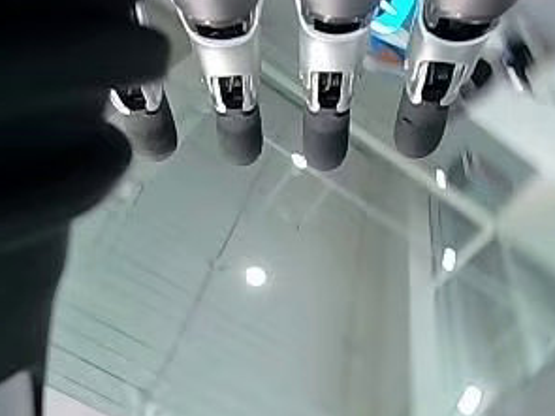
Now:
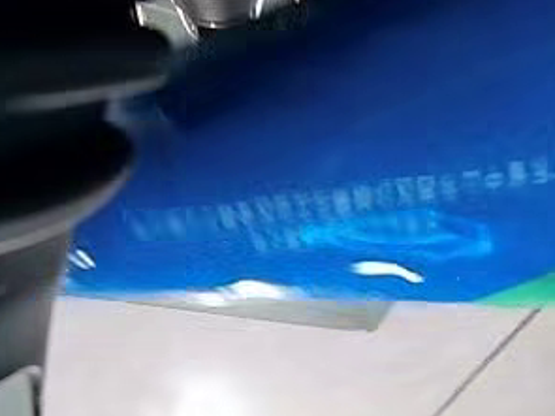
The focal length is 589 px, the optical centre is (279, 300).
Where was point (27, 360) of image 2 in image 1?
on the gripper
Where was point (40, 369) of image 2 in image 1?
on the gripper
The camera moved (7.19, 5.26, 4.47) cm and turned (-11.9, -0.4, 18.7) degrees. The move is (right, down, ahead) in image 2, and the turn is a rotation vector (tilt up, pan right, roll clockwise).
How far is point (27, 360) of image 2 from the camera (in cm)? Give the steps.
Match in image 1: it moves with the camera, so can't triangulate
Estimated depth ≈ 7.8 cm
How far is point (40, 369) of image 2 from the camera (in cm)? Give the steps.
Match in image 1: it moves with the camera, so can't triangulate
Estimated depth ≈ 8.2 cm
